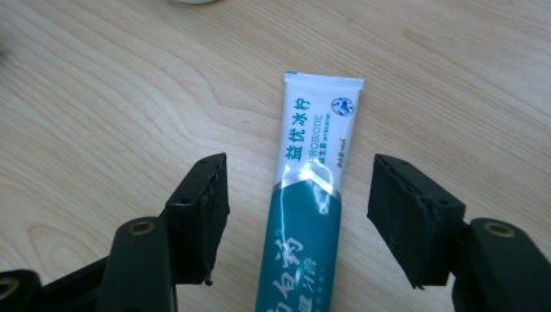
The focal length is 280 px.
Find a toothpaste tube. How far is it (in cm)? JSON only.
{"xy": [300, 243], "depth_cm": 12.8}
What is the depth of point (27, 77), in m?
0.19
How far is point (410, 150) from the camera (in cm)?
16.1
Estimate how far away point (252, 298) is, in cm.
14.2
